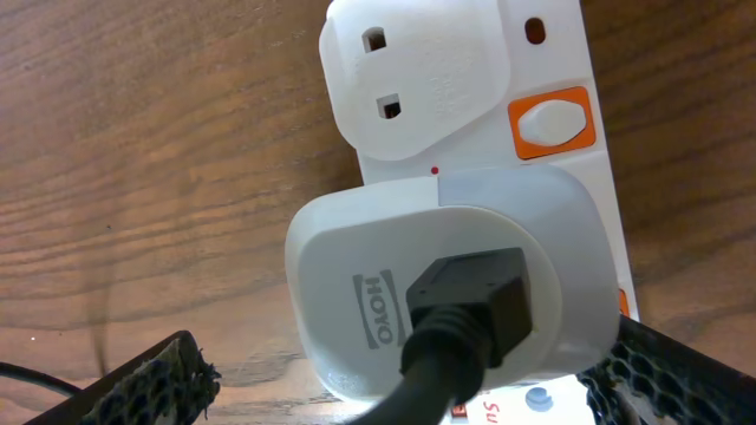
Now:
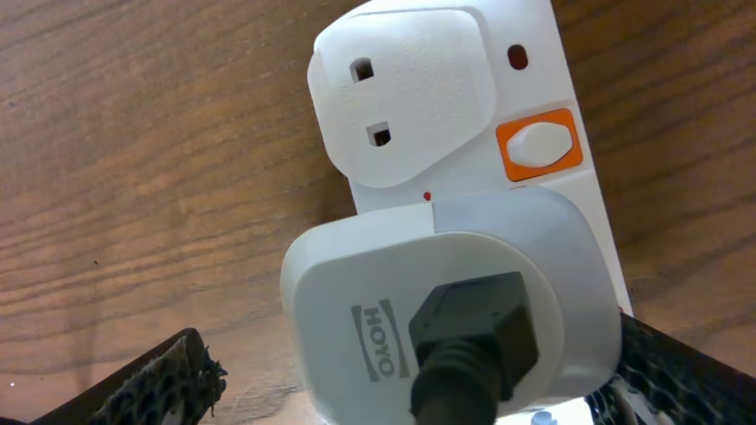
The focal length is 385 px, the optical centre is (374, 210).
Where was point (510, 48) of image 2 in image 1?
[528, 22]
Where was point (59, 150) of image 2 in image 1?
[73, 115]
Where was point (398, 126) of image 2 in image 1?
[408, 99]
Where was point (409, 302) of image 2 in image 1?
[410, 274]
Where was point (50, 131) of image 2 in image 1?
[64, 95]
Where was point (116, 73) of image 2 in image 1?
[128, 38]
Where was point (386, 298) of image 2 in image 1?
[388, 268]
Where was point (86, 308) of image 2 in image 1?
[100, 270]
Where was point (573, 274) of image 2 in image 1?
[575, 252]
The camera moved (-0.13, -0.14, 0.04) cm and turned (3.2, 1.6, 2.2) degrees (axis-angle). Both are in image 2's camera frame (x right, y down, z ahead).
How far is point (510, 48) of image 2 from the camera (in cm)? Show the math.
Match in image 1: (528, 22)
Lens distortion: small
With the camera's turn undone = (528, 22) rotated by (-3.2, -1.6, -2.2) degrees = (505, 44)
Shift in x = 505 - 510 = -5 px, too small to triangulate
Estimated depth ≈ 10.1 cm
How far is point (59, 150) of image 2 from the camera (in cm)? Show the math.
Match in image 1: (73, 115)
Lens distortion: small
With the camera's turn undone = (73, 115) rotated by (-3.2, -1.6, -2.2) degrees = (56, 148)
Shift in x = 56 - 59 = -3 px, too small to triangulate
Estimated depth ≈ 16.6 cm
